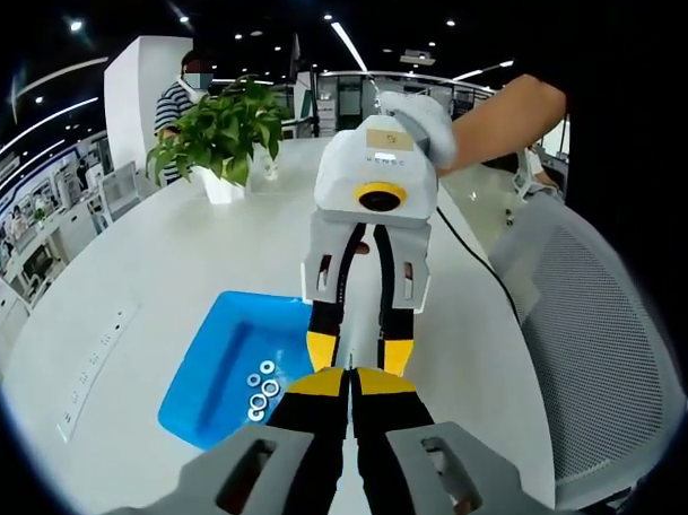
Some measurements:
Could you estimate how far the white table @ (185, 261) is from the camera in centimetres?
Approx. 38.2 centimetres.

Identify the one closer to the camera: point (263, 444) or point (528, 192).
Point (263, 444).

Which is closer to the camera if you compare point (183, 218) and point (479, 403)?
Point (479, 403).

